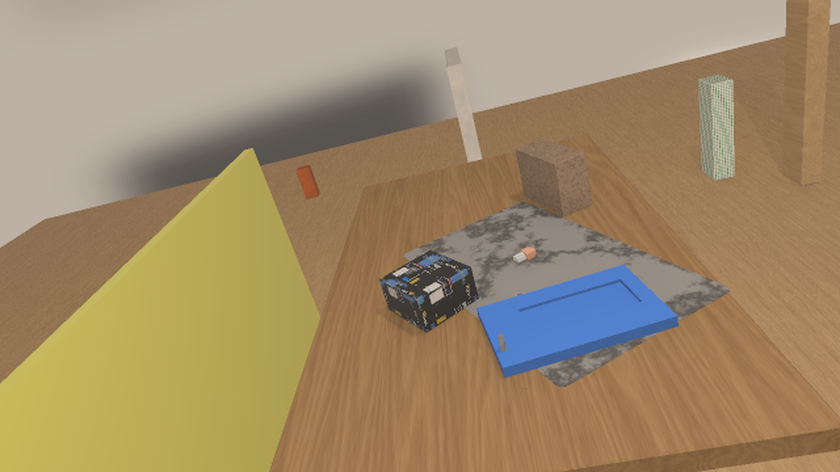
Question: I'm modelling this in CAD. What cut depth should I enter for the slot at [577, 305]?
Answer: Around 0.004 m.

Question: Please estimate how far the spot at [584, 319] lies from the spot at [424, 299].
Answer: Around 0.193 m.

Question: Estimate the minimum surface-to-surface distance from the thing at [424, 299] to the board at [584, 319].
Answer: Around 0.031 m.

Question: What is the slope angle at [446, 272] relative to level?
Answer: Around 1 degree.

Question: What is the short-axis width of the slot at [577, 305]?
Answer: Around 0.054 m.

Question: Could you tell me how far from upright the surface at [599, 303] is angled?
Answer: Around 90 degrees.

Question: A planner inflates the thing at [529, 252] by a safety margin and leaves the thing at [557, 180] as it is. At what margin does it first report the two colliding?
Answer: Around 0.118 m.

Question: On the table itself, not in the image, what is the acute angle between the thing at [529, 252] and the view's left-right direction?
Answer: Around 26 degrees.

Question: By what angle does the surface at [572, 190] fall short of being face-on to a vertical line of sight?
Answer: Around 90 degrees.

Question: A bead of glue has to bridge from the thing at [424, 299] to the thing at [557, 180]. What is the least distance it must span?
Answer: Around 0.237 m.

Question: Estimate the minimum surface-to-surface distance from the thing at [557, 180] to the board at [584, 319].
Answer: Around 0.204 m.

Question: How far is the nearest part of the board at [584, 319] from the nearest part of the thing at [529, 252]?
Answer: Around 0.097 m.

